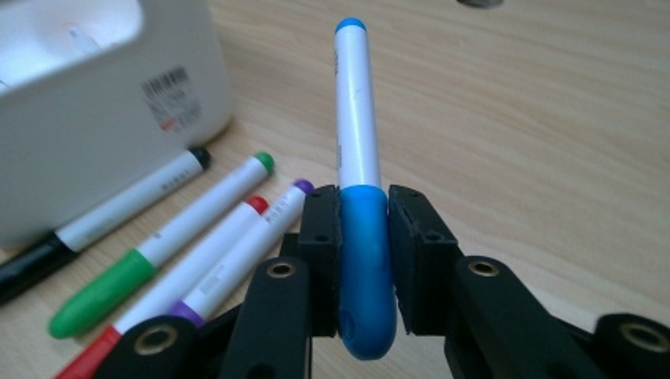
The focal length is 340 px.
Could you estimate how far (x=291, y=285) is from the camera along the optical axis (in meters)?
0.065

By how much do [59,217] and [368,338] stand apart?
0.182 metres

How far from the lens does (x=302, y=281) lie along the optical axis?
66 millimetres

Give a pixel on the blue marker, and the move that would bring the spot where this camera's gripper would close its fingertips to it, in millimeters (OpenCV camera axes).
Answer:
[357,158], offset (-1, -19, 0)

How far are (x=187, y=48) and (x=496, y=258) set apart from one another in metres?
0.195

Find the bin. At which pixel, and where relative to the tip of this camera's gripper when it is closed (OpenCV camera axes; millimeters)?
(95, 119), offset (-123, -42, 51)

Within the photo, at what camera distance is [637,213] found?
0.623 feet

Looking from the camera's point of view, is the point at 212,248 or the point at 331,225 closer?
the point at 331,225

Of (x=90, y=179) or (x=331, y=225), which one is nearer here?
(x=331, y=225)

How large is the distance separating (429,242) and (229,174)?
171mm

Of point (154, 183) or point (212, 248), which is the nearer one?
point (212, 248)

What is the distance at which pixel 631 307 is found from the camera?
160mm

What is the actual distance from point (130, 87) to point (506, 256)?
20.8 centimetres

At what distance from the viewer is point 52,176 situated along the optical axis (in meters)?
0.165

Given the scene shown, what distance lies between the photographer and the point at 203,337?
0.063 m

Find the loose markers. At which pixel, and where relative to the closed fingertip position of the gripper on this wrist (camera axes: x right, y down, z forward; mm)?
(166, 237), offset (-95, 16, 64)

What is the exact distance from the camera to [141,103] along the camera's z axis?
176 millimetres

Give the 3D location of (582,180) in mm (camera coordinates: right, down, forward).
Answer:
(150, -6, 206)

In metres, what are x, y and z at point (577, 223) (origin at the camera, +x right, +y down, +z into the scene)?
(0.135, 0.018, 0.188)

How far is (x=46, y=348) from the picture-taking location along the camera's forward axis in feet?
0.519
